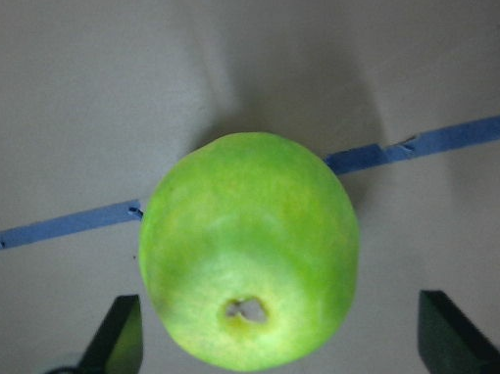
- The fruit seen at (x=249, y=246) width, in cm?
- Maybe 7.4 cm.
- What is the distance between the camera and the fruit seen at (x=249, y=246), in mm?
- The camera is 134 mm from the fruit seen at (x=249, y=246).
